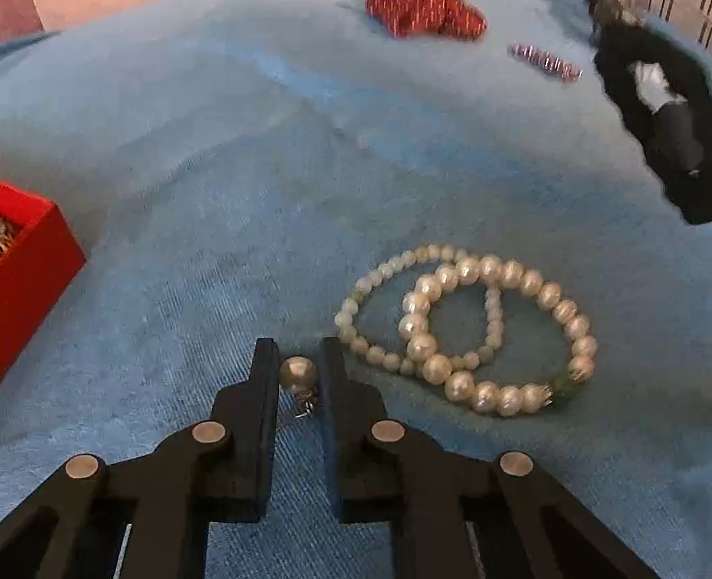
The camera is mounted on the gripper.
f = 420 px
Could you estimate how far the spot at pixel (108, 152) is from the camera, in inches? 7.4 in
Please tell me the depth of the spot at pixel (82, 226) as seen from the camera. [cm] 15.9 cm
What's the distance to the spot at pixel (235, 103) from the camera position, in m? 0.217 m
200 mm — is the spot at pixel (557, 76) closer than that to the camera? no
